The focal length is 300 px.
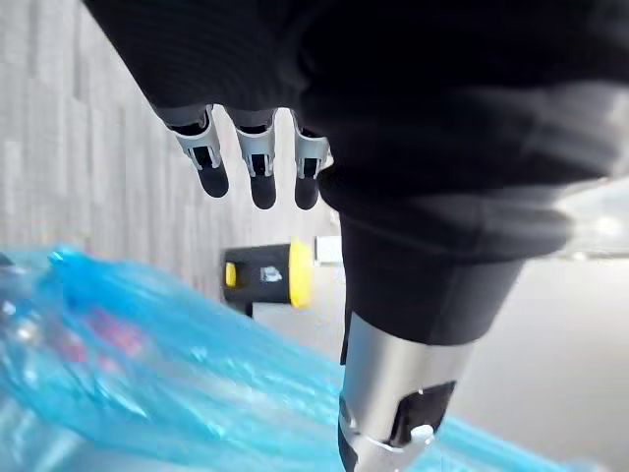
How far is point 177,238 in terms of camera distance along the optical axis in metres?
1.06

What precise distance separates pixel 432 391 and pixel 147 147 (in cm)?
110.4

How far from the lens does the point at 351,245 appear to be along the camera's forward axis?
0.07 metres

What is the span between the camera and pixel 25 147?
63.6cm

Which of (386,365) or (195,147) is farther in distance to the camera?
(195,147)

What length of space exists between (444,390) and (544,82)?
0.07 m

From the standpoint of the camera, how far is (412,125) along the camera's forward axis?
0.05 metres

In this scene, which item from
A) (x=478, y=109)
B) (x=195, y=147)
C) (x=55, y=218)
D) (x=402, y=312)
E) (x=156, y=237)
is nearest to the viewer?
(x=478, y=109)

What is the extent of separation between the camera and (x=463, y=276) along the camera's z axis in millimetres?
60

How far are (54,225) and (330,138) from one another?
2.919 feet

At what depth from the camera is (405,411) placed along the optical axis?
8.0 centimetres

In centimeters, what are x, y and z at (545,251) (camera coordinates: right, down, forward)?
(4.6, 0.1, 6.1)

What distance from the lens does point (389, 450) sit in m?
0.09

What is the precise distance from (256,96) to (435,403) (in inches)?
3.68

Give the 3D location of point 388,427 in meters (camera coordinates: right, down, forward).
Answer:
(0.019, 0.051, 0.084)

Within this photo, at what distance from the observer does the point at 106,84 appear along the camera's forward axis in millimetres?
819

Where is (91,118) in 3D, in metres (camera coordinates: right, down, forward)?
(-0.601, -0.333, 0.779)

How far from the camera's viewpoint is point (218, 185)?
0.604 ft

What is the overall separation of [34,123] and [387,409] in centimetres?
92.6

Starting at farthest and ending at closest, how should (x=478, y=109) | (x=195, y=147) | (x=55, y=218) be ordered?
1. (x=55, y=218)
2. (x=195, y=147)
3. (x=478, y=109)

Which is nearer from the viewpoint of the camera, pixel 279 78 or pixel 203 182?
pixel 279 78

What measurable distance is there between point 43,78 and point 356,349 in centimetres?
96.2

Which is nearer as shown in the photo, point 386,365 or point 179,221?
point 386,365
